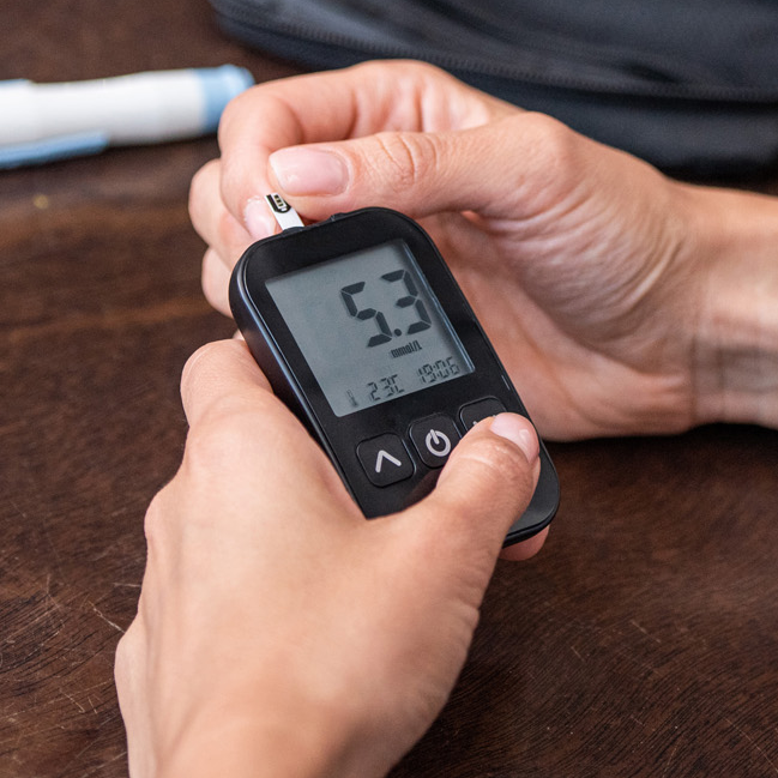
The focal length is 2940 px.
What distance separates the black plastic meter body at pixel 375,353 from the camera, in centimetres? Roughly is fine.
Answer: 57cm
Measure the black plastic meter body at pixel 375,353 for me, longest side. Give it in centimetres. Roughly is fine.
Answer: 8cm
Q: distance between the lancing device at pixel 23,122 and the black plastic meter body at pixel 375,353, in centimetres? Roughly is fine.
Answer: 12cm
